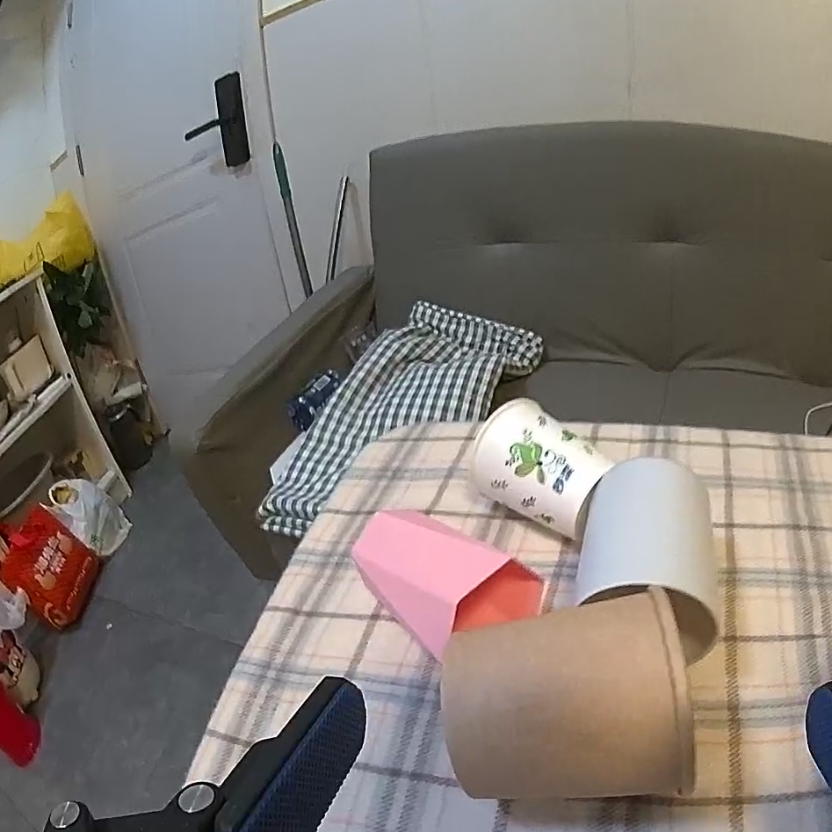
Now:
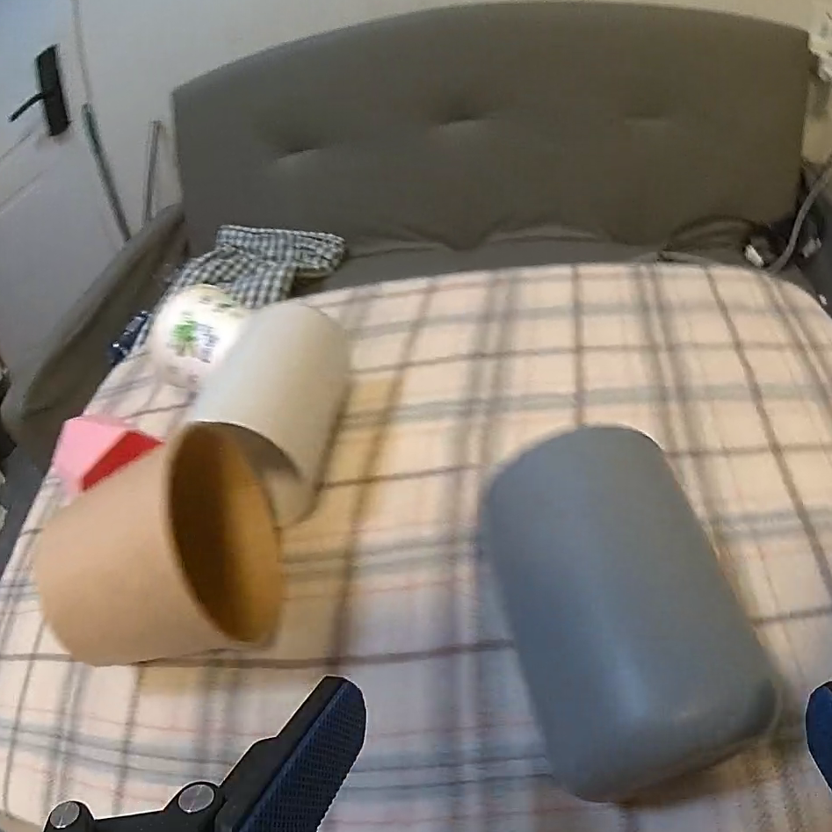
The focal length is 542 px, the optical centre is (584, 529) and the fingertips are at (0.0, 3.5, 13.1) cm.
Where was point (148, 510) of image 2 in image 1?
[639, 673]
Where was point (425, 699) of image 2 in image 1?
[817, 830]
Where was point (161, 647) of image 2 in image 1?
[586, 789]
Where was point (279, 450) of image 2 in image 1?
[709, 614]
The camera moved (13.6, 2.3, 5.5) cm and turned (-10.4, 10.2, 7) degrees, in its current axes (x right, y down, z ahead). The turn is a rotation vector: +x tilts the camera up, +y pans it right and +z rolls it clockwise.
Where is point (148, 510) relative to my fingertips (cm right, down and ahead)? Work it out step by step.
In image 1: (639, 673)
Lens distortion: too large to triangulate
Depth ≈ 13.1 cm
Right of the camera ≈ -13.9 cm
Down from the camera ≈ -0.6 cm
From the fingertips = (right, down, depth) - fingertips = (-13.9, -0.6, 13.1) - (0.0, 3.5, 13.1) = (-13.9, -4.1, 0.0) cm
Would the fingertips close on that exact spot? no
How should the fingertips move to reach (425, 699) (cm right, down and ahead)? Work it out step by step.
In image 1: (817, 830)
Lens distortion: too large to triangulate
Depth ≈ 18.3 cm
Right of the camera ≈ -5.7 cm
Down from the camera ≈ 6.1 cm
From the fingertips = (right, down, depth) - fingertips = (-5.7, 6.1, 18.3) - (0.0, 3.5, 13.1) = (-5.7, 2.6, 5.2) cm
Would the fingertips close on that exact spot? no
